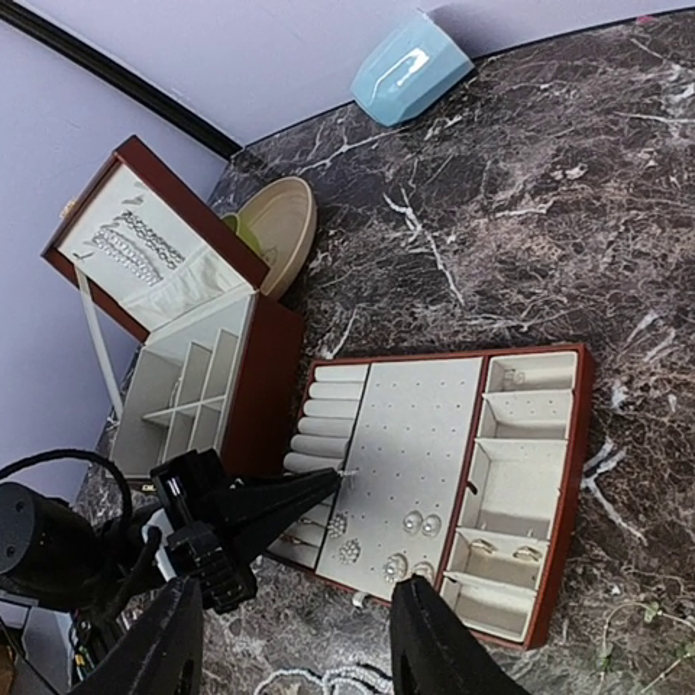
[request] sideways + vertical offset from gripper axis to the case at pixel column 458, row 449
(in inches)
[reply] right: 3.5 in; down: 3.0 in
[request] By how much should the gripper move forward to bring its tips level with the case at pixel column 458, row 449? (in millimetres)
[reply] 150 mm
